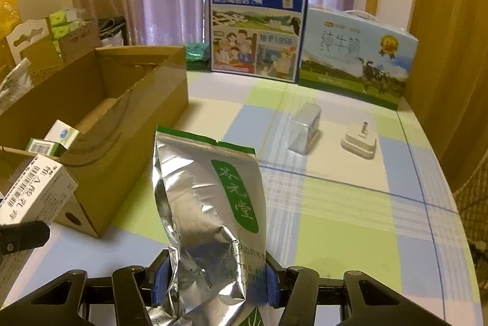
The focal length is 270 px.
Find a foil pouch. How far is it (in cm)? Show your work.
Location: (208, 184)
Edges: (164, 228), (265, 228)
Apparent size = 265 − 164 = 101 px
Real size ≈ 5.0 cm
Depth = focal length × real size / apparent size = 270 × 5.0 / 101 = 13.4 cm
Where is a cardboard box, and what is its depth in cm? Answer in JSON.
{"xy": [352, 55], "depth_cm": 49.3}
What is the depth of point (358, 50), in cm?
47.8
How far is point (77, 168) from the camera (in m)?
0.244
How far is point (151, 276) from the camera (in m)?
0.101
